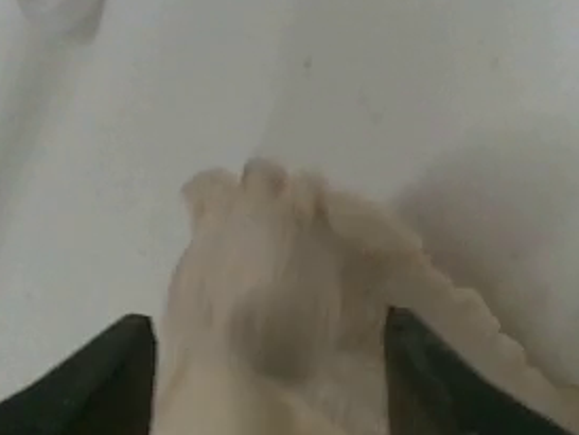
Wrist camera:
Q: In this picture, how far from the camera is the spot at (11, 15)? Round it. Reply in plain English.
A: Its depth is about 42 centimeters.
Q: depth check: the spot at (109, 287) vs the spot at (522, 206), which is farther
Reply in plain English.
A: The more distant is the spot at (109, 287).
Q: Give me the range from the camera to the spot at (452, 181). Round it. Reply in plain English.
A: 29 centimeters.
Q: The spot at (274, 100) vs the spot at (563, 300): is the first one nearer the camera? True or false?
A: False
Q: How far off is the spot at (563, 300) from the spot at (11, 15)? Round it. Reply in plain English.
A: 30 centimeters
Q: i need the depth for the spot at (281, 100)
Round it. Reply in plain English.
A: It's roughly 33 centimeters from the lens.
